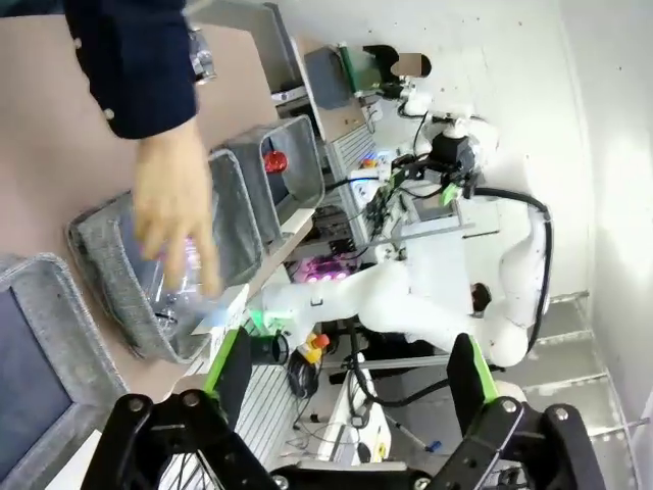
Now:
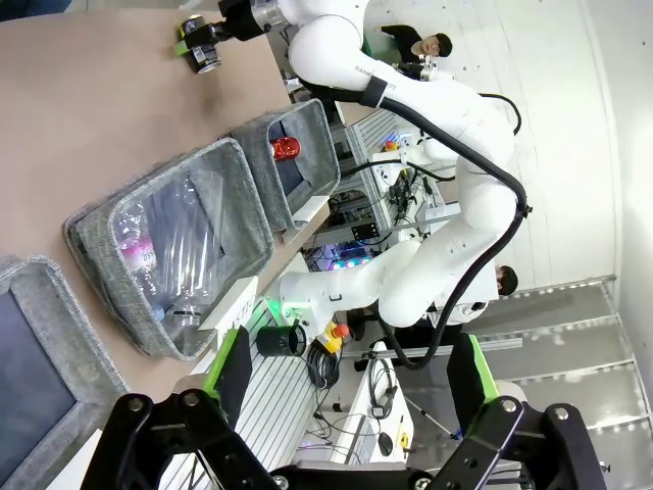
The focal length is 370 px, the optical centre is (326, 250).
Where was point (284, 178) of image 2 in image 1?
[273, 190]
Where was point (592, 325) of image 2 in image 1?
[565, 340]
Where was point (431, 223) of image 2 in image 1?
[407, 239]
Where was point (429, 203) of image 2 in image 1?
[404, 220]
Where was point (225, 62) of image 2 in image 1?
[221, 76]
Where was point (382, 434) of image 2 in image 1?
[360, 443]
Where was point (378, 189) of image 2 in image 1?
[355, 205]
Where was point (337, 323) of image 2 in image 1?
[317, 334]
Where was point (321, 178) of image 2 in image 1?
[306, 192]
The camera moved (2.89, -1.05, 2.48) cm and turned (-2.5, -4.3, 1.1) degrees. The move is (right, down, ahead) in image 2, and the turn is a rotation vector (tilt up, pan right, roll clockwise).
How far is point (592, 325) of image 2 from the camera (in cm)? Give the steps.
In image 1: (565, 340)
Lens distortion: too large to triangulate
Depth by eye ≈ 272.7 cm
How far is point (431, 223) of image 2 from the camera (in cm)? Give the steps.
In image 1: (407, 239)
Lens distortion: small
Without the rotation = (407, 239) rotated by (2.5, 4.3, -1.1) degrees = (436, 221)
Disparity in x = 436 − 431 = 5 px, too small to triangulate
Depth by eye ≈ 218.8 cm
